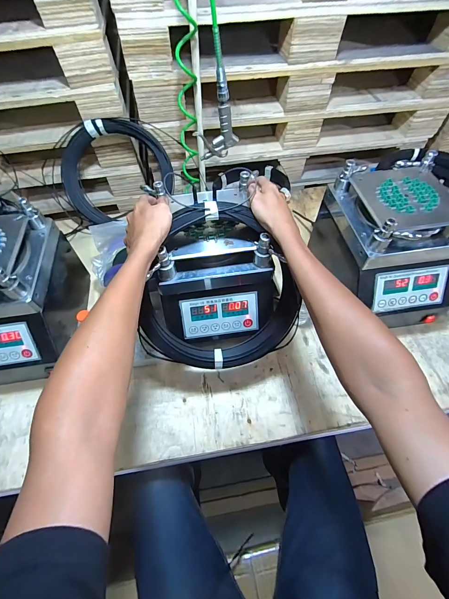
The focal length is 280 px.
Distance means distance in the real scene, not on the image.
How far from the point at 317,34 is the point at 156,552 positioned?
1199 millimetres

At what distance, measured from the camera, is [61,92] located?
72.0 centimetres

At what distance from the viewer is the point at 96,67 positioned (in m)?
0.682

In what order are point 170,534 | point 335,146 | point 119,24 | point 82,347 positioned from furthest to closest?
1. point 335,146
2. point 119,24
3. point 170,534
4. point 82,347

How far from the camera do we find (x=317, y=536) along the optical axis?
20.62 inches

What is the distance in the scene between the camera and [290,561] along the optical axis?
52.9cm

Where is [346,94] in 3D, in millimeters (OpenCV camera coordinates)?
(404, -680, 914)

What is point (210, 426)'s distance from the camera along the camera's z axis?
0.592m

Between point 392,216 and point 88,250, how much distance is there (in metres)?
0.790

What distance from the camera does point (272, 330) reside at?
0.553m

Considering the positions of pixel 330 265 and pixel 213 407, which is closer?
pixel 213 407

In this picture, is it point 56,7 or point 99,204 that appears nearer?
point 56,7

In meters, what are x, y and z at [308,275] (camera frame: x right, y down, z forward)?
(0.112, -0.034, 0.381)

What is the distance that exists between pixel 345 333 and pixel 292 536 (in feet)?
1.499

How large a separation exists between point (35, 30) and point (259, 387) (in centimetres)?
97.8

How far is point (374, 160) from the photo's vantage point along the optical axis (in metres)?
1.098

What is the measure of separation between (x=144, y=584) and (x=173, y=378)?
0.353 metres

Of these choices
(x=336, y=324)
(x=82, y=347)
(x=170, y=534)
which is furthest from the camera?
(x=170, y=534)

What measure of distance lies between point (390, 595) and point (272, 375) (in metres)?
0.410

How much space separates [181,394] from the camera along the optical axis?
62.4cm

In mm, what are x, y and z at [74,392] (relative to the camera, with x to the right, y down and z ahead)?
(-131, 81, 245)

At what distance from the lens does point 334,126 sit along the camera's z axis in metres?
1.020

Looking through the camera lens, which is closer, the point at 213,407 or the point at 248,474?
the point at 213,407
